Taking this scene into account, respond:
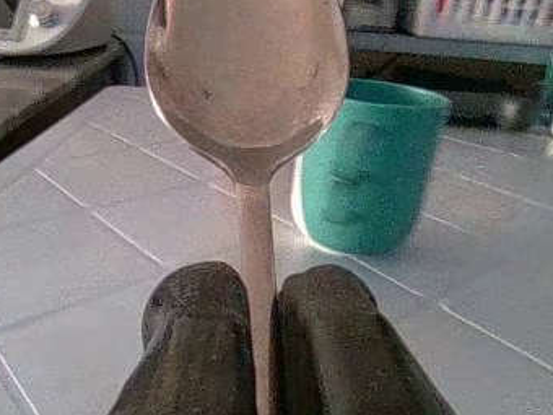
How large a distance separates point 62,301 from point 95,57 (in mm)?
713

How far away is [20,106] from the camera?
653 millimetres

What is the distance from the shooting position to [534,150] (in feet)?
2.289

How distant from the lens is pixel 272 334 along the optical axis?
0.102 meters

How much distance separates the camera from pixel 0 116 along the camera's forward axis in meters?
0.613

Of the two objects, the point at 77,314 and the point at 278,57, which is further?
the point at 77,314

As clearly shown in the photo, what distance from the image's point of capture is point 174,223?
41.2 cm

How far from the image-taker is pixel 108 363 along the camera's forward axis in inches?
10.33

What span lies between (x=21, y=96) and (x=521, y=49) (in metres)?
0.574

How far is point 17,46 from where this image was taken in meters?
0.836

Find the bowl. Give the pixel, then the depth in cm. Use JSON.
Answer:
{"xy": [246, 20], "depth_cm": 13.5}

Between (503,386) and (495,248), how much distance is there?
16.0 cm

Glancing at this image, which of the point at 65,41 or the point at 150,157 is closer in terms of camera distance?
the point at 150,157

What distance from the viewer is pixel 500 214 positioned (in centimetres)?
50.3

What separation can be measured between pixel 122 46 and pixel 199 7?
1.004 meters

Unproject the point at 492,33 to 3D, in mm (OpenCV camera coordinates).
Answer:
(244, -199, 817)

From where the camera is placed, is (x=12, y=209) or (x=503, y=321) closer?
(x=503, y=321)

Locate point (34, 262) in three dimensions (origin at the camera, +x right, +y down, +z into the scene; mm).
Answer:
(-129, 29, 338)
